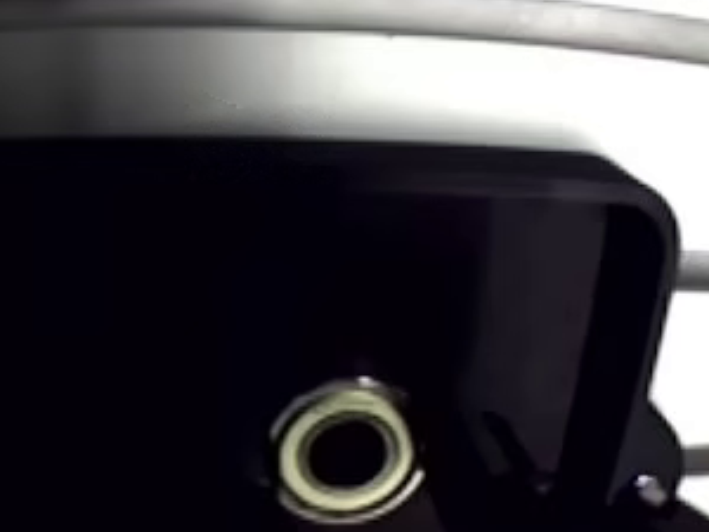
The segment joining the surface at x=400, y=83 and the surface at x=86, y=88 has a length of 58 millimetres.
The straight-line distance between the surface at x=506, y=358 and the surface at x=568, y=3 is 72 millimetres.
From where the picture was taken, the surface at x=518, y=318 is about 182 millimetres away.
Ranking the surface at x=506, y=358 and the surface at x=86, y=88 by depth, the farther comes out as the surface at x=506, y=358.
The z-distance from the camera to the surface at x=568, y=3 is 171 millimetres.
The estimated depth of the surface at x=339, y=20 from the camera is 165 millimetres.
In camera coordinates, the surface at x=400, y=83 has a depth of 168 millimetres.
